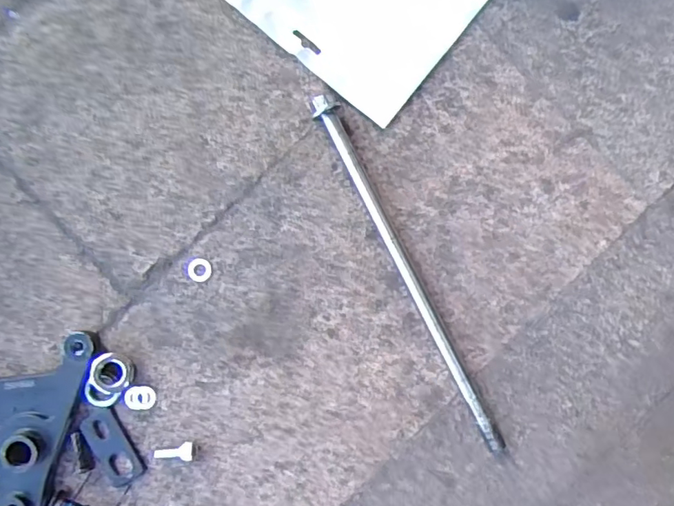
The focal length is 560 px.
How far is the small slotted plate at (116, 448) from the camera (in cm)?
38.7
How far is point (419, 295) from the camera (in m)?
0.371
